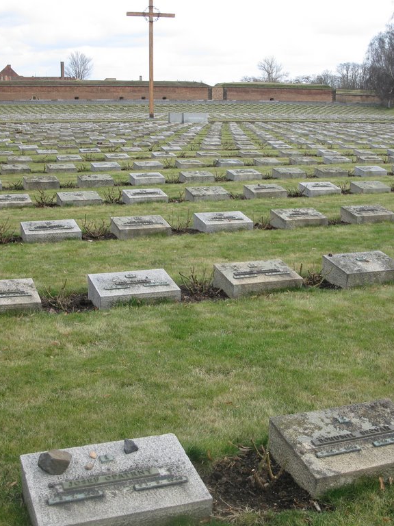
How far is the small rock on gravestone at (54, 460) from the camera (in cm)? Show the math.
Edge pixels: (37, 461), (71, 461)
Physical size ~ 14.8 cm
Size in pixels = 71 - 37 = 34 px
Focal length ~ 640 px
Depth = focal length * physical size / size in pixels = 640 * 14.8 / 34 = 278.6 cm
